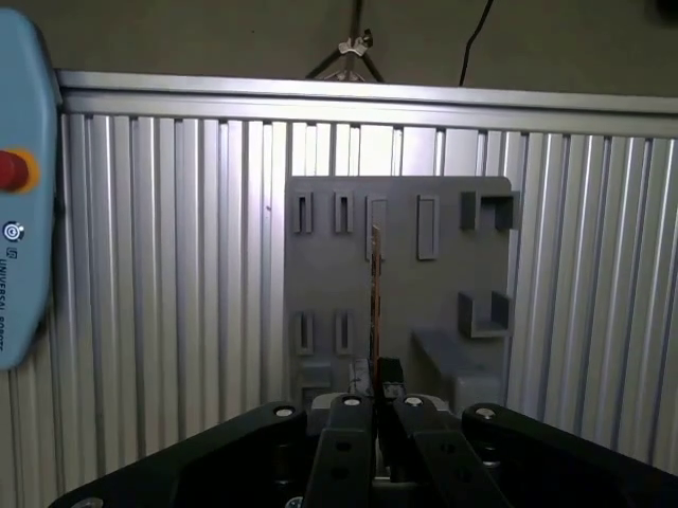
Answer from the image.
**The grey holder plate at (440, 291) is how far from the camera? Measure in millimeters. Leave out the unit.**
390

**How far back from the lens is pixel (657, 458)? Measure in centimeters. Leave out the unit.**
42.3

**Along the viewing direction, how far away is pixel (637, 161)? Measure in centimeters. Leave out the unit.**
38.9

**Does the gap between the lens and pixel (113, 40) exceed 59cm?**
yes

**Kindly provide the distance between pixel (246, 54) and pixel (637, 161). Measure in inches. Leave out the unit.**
38.2

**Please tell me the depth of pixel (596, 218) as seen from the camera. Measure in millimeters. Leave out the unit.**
394

